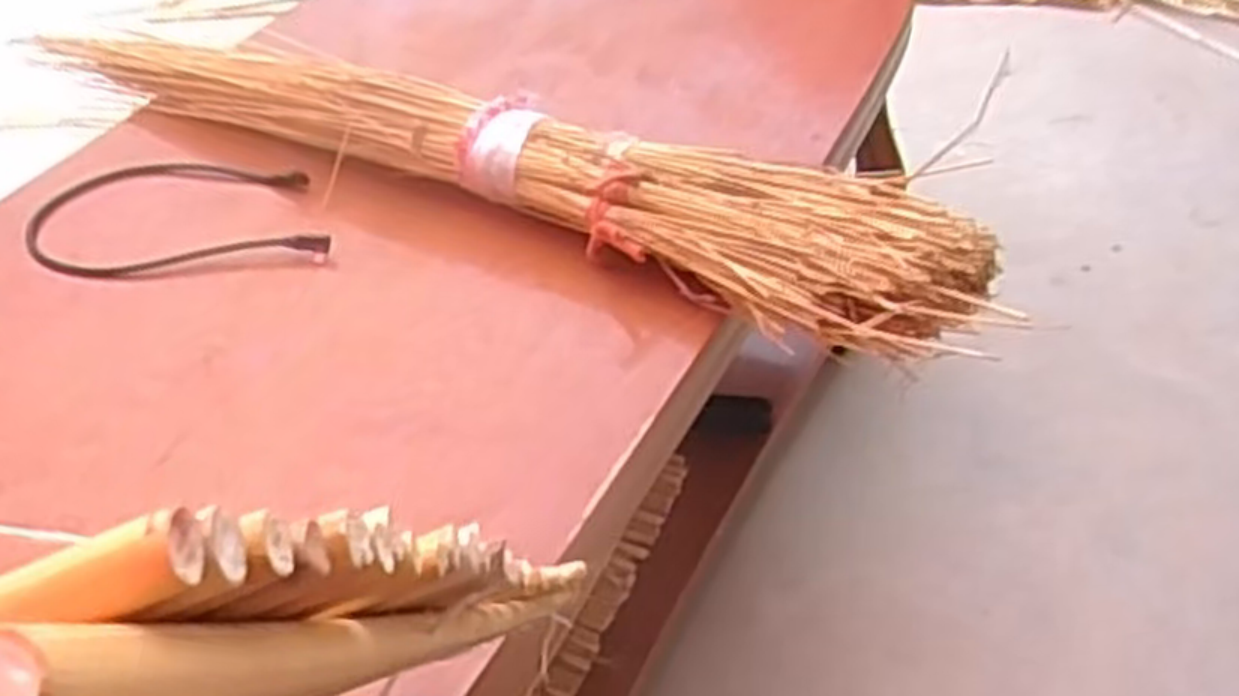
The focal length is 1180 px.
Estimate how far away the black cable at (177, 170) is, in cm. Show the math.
Opposite edges: (39, 265), (329, 234)
Real size ~ 22.1 cm
Size in pixels = sqrt((329 - 39)**2 + (265 - 234)**2) = 292 px
Distance = focal length * real size / size in pixels = 1180 * 22.1 / 292 = 89.3 cm
